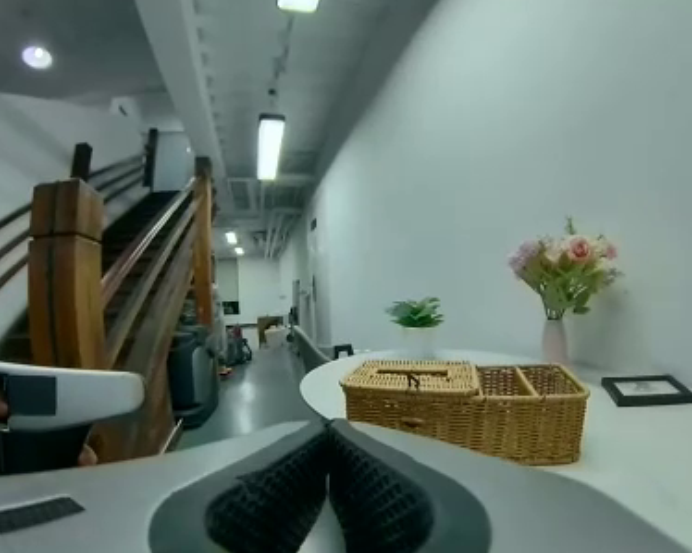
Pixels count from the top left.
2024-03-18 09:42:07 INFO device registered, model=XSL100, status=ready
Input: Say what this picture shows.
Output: It shows an indoor space seen past a gripper, with a white table on the right and a wooden staircase on the left.
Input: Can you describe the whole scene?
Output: A white table against a plain wall holds a woven basket, a potted plant, a vase of flowers and a dark frame. On the left, a staircase with wooden posts and rails goes up beside a long corridor. Ceiling lights run along the corridor, and the gripper's dark fingers are at the bottom of the view.
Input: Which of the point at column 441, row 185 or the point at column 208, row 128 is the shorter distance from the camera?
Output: The point at column 441, row 185
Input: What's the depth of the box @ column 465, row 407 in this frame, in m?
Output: Approx. 0.30 m
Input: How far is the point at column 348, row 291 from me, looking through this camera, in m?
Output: Approx. 2.42 m
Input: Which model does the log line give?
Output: The log line gives the model as XSL100.
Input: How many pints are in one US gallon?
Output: Eight pints
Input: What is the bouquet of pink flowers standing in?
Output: The flowers are in a pale pink vase.
